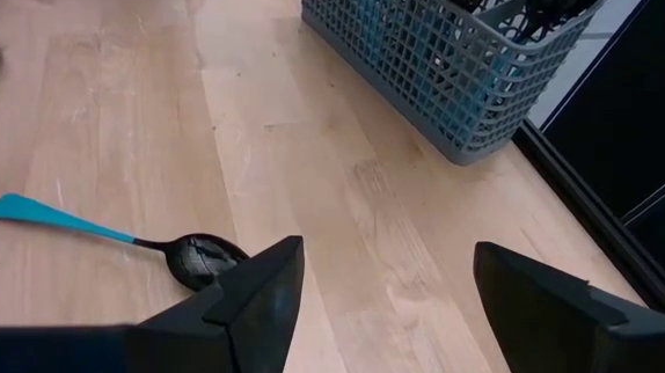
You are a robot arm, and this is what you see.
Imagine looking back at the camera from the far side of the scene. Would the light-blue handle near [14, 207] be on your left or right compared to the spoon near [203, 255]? Right.
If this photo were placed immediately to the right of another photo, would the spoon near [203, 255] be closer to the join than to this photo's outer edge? Yes.
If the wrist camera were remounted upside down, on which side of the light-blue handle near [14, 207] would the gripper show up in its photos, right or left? Left.
